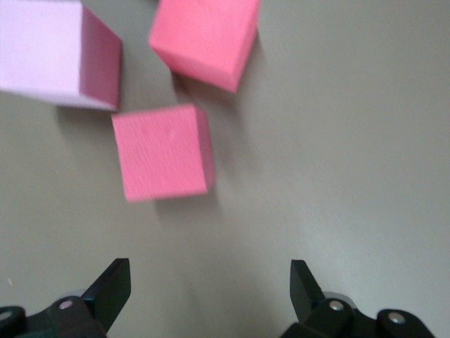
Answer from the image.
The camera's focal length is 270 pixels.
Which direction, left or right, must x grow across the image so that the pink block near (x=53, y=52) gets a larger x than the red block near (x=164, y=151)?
left

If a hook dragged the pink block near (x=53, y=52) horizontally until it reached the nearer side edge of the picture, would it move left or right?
left

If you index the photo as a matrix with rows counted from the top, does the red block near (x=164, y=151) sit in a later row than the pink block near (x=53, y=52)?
yes

